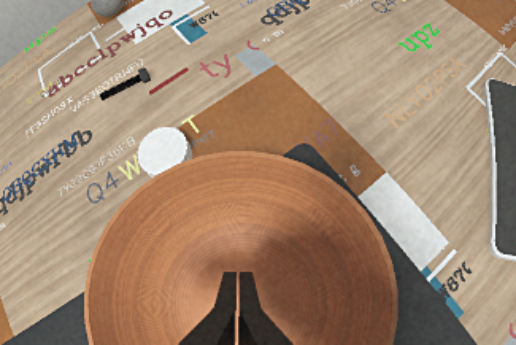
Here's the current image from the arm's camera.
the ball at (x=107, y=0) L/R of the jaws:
left
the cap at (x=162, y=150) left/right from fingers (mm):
56 left
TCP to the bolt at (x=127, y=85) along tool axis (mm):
165
